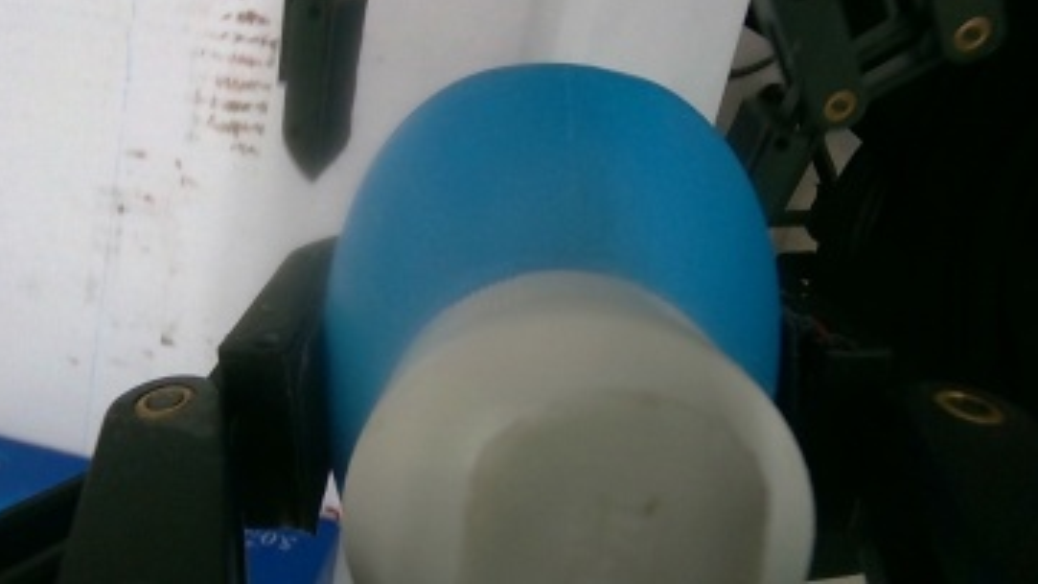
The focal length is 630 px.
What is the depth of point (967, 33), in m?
0.115
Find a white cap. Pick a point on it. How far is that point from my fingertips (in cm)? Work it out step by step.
Where the fingertips would meet: pixel (513, 281), depth: about 11.4 cm
White cap: pixel (576, 453), depth: about 5.3 cm
Ahead = object depth - fingertip depth = 5.3 - 11.4 = -6.1 cm
Right of the fingertips: about 0.0 cm
Down from the fingertips: about 1.1 cm
Distance = sqrt(ahead^2 + right^2 + down^2) = sqrt((-6.1)^2 + 0.0^2 + 1.1^2) = 6.2 cm
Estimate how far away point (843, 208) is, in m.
0.533
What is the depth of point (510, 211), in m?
0.073
